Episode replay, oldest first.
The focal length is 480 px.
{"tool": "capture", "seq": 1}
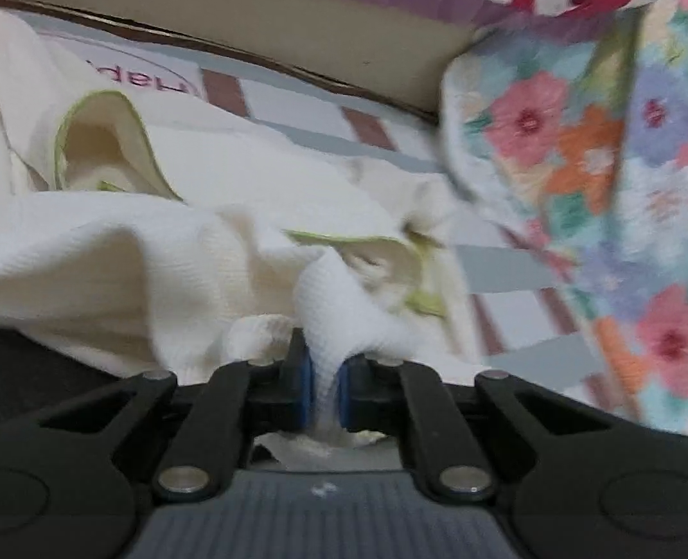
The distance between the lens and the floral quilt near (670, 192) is 61.6 cm.
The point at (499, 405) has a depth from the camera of 8.4 cm.
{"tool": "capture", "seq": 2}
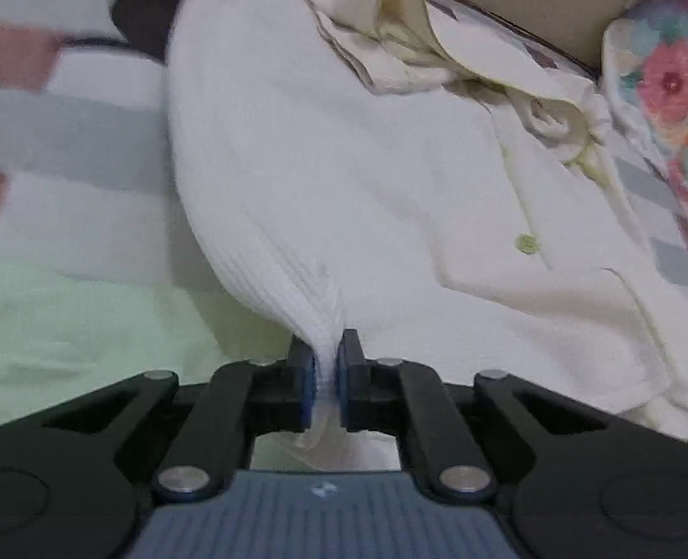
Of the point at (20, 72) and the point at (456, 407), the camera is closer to the point at (456, 407).
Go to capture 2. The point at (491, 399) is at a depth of 8.7 cm.
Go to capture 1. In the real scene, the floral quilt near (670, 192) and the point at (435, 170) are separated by 41.7 cm, point to point.
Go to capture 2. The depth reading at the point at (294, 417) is 9.6 cm.
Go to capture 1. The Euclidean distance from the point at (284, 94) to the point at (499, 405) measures 42.1 cm.
